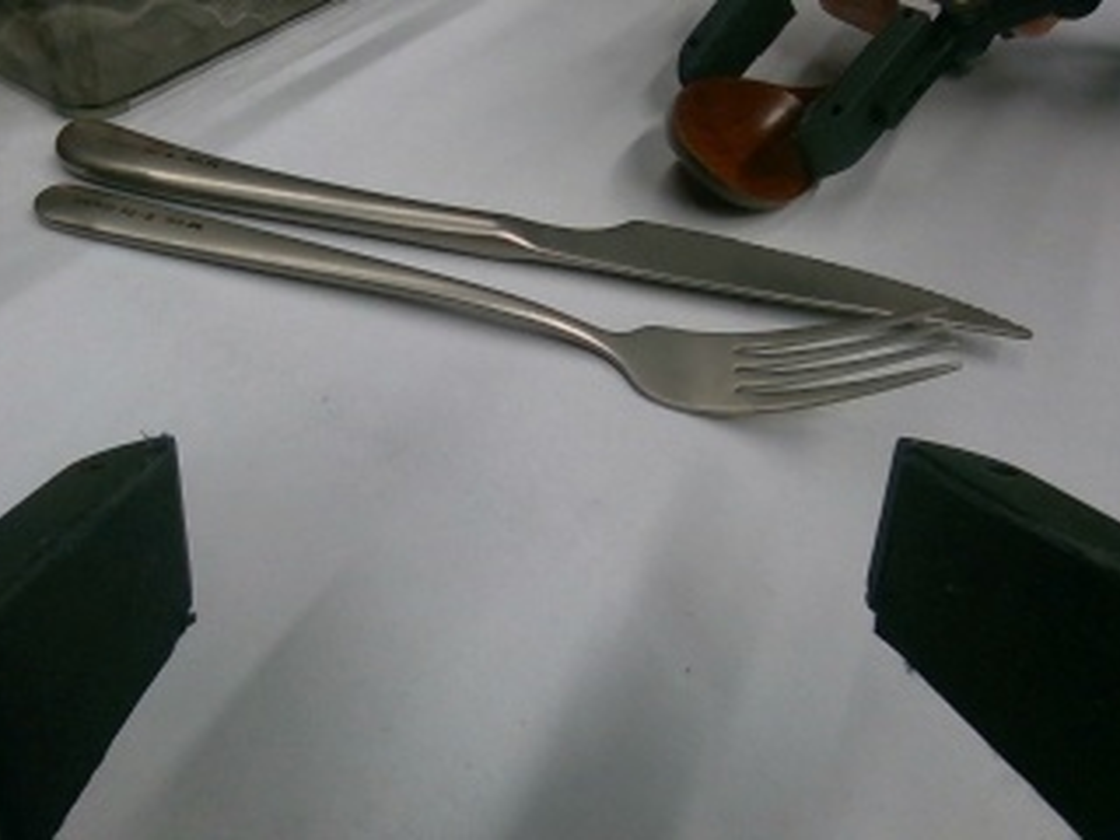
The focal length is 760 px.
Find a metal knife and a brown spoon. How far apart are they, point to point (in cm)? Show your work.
Metal knife: pixel (113, 155), depth ≈ 17.5 cm
Brown spoon: pixel (733, 124), depth ≈ 20.2 cm
Difference across the image ≈ 15.4 cm
Depth difference = 20.2 − 17.5 = 2.7 cm
Distance = √(difference across the image² + depth difference²) = √(15.4² + 2.7²) = 15.6 cm
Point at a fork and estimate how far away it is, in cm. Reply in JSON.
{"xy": [722, 376], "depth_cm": 16.3}
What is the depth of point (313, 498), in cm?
13.5
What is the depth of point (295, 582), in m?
0.125
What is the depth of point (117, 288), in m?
0.158
